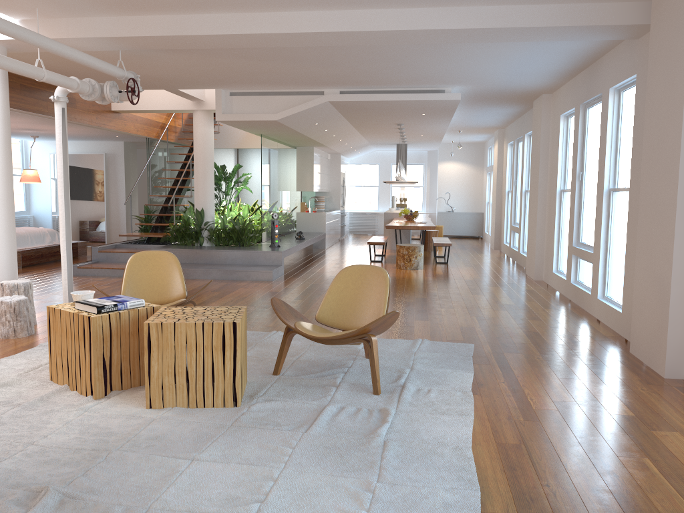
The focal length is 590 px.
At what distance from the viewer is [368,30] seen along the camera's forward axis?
4.97 meters

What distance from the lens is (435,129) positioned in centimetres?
1166

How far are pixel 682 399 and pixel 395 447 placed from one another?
80.1 inches

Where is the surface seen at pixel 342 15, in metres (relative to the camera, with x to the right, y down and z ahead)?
(0.00, -2.03, 4.98)

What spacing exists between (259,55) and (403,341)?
339cm

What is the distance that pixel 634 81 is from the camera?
546 cm

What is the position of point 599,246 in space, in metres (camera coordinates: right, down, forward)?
(2.66, -0.10, 6.12)

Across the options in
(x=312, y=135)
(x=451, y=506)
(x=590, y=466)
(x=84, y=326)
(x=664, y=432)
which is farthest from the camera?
(x=312, y=135)

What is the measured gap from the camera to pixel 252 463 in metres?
2.76

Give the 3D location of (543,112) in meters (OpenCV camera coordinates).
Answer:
(2.91, -2.08, 8.55)

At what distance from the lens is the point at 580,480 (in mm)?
2662

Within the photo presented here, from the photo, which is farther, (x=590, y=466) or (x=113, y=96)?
(x=113, y=96)

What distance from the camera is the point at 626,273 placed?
5.32 metres

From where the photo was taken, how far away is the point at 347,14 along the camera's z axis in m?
4.98

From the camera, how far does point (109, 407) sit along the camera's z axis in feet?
11.4

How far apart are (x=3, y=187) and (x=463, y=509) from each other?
208 inches

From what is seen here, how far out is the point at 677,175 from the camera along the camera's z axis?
4.03 m

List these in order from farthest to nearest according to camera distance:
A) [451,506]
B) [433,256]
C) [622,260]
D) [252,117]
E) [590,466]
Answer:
1. [433,256]
2. [252,117]
3. [622,260]
4. [590,466]
5. [451,506]

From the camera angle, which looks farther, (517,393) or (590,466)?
(517,393)

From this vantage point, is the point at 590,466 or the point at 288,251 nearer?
the point at 590,466

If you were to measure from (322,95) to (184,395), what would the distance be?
577 cm

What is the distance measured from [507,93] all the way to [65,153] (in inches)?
234

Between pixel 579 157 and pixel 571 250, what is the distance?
112 centimetres
